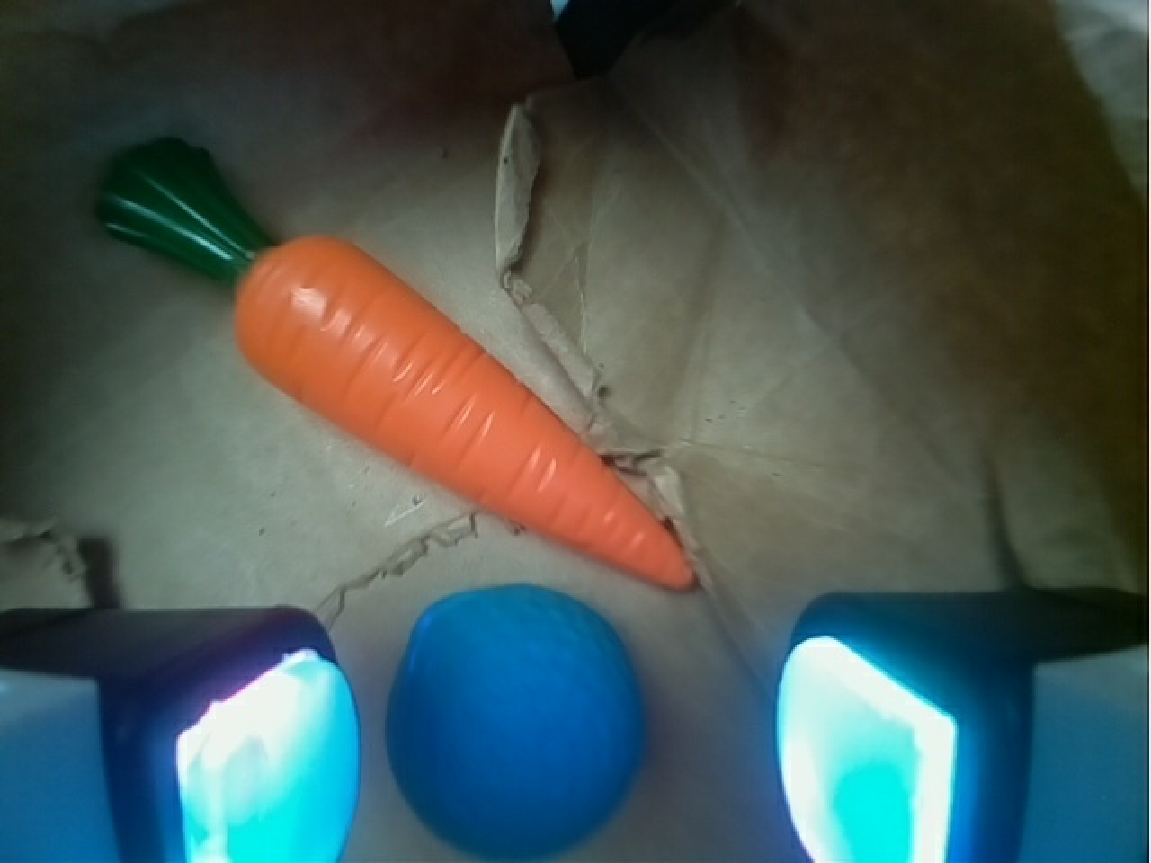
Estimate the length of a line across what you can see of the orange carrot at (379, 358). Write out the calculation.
Real size ≈ 12.8 cm
Opposite edges: (108, 177), (685, 562)
Apparent size = sqrt((685 - 108)^2 + (562 - 177)^2) = 694 px
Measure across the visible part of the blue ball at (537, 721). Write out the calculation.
Real size ≈ 3.9 cm
Opposite edges: (387, 721), (642, 721)
Apparent size = 642 - 387 = 255 px
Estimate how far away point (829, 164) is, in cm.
11.5
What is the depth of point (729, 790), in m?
0.11
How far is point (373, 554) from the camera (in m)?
0.12
